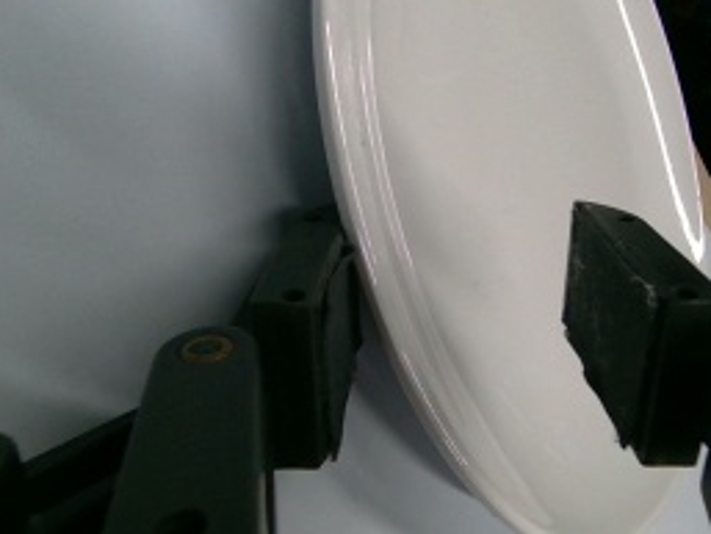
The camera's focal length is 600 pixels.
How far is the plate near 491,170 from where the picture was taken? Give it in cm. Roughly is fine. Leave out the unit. 14
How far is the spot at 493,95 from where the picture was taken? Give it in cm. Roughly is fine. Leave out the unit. 14
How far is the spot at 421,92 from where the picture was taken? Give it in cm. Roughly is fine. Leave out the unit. 12
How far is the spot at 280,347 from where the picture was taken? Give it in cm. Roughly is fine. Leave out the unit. 7
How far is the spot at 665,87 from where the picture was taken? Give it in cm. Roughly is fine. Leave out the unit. 21
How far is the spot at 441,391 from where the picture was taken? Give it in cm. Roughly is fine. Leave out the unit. 10
